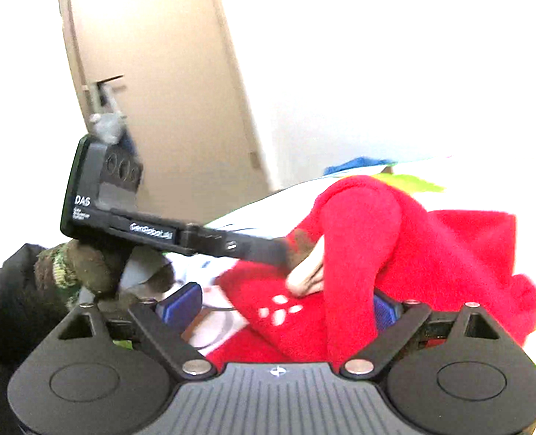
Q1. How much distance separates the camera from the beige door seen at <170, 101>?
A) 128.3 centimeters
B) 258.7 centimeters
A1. A)

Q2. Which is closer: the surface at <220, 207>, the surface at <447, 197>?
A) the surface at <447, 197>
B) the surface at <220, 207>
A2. A)

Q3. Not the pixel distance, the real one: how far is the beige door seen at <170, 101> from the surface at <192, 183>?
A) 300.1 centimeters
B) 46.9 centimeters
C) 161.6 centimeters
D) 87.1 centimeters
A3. B)

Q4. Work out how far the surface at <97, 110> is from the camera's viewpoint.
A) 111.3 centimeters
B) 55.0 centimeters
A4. A)

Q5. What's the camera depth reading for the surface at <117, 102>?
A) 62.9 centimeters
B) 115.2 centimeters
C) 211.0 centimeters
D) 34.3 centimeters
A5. B)

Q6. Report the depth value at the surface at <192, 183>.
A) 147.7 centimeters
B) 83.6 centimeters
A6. A)

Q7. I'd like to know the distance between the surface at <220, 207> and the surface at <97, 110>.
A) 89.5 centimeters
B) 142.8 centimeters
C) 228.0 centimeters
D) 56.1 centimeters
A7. A)

